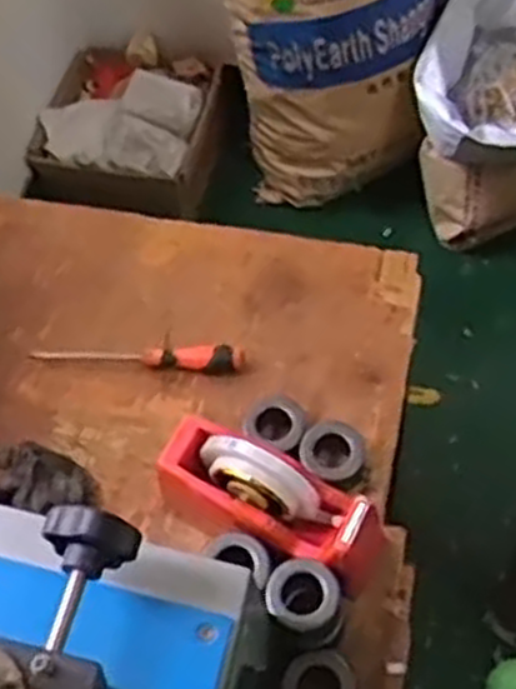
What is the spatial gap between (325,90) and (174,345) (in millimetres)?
779

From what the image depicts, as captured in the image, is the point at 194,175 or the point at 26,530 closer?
the point at 26,530

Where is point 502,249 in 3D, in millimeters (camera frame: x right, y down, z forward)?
(461, -179, 1818)

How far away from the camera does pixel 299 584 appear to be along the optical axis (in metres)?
0.834

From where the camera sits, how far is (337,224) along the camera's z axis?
1887 mm

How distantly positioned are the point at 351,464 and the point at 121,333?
30.1cm

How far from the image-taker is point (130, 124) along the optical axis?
180.0cm

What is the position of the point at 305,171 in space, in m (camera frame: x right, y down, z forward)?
(0.090, -0.326, 1.819)

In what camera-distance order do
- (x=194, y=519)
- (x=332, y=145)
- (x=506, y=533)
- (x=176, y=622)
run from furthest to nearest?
(x=332, y=145), (x=506, y=533), (x=194, y=519), (x=176, y=622)

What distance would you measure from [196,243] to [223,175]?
790mm

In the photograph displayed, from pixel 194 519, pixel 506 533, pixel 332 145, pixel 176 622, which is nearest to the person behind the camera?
pixel 176 622

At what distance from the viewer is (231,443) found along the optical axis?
2.737 ft

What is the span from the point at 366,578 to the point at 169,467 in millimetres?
203

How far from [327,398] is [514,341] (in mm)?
796

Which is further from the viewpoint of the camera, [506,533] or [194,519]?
[506,533]

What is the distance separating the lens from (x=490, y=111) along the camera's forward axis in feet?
5.639

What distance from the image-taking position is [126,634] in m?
0.686

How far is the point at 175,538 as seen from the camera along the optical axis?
921 mm

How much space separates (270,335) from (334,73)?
77.5cm

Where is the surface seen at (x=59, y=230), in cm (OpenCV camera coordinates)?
(-23.0, -13.2, 112.6)

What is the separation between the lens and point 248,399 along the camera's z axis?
0.993 metres

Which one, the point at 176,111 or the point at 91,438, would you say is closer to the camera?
the point at 91,438

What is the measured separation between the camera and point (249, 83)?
171.9 cm
